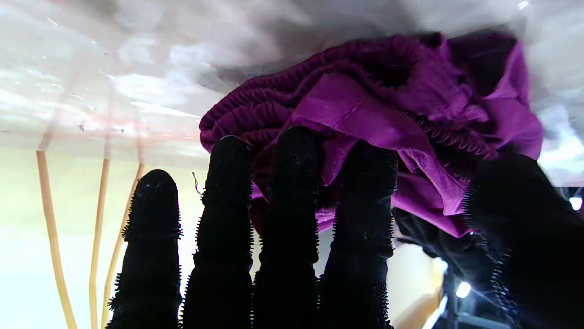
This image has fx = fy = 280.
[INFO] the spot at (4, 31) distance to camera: 0.093 m.
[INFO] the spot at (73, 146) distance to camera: 0.358 m.
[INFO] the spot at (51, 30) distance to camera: 0.093 m.
